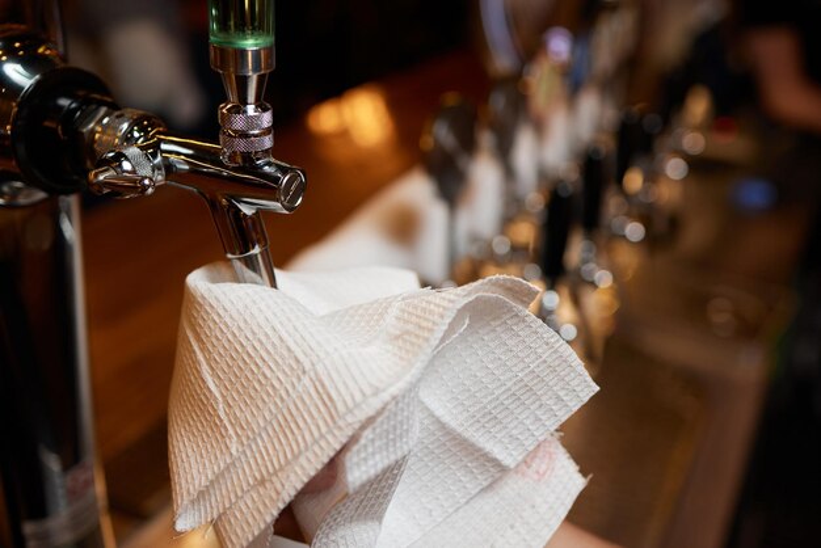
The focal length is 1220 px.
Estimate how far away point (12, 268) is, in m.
0.81
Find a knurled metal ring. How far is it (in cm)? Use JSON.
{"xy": [245, 143], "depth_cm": 68.1}
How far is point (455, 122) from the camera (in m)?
1.05
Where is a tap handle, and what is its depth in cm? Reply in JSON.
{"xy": [450, 146], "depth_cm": 104.5}
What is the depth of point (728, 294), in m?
1.43
